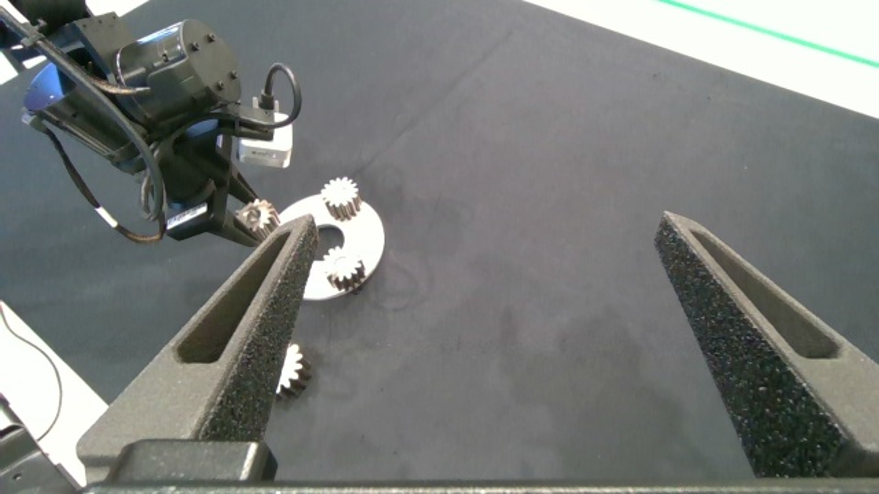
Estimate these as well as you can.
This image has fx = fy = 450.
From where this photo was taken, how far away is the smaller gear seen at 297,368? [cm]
I'd say 42 centimeters.
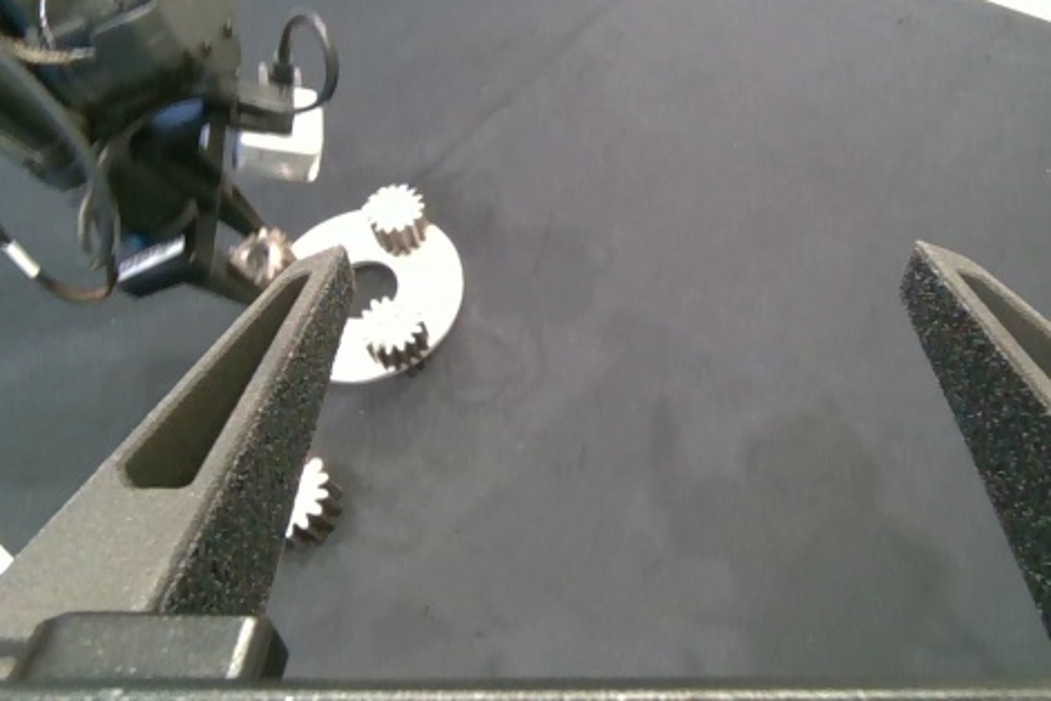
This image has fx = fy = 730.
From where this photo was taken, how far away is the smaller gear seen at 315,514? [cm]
I'd say 42 centimeters.
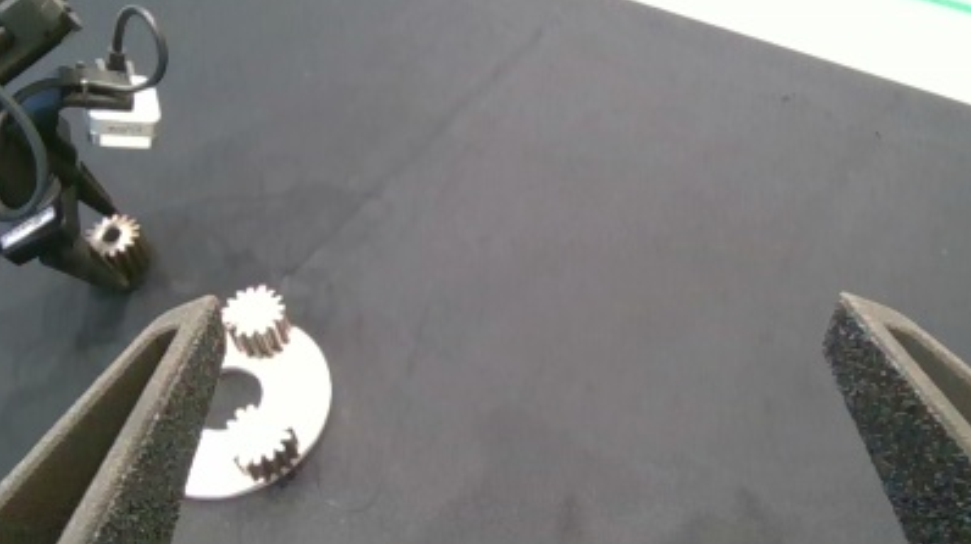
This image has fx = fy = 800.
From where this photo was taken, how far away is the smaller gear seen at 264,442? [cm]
I'd say 47 centimeters.
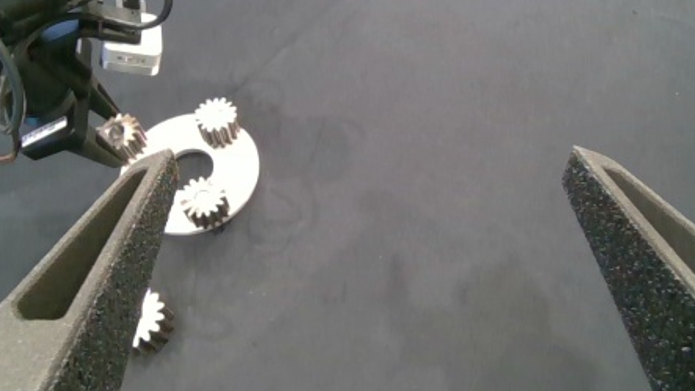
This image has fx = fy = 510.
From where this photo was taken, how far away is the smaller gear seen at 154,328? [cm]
I'd say 41 centimeters.
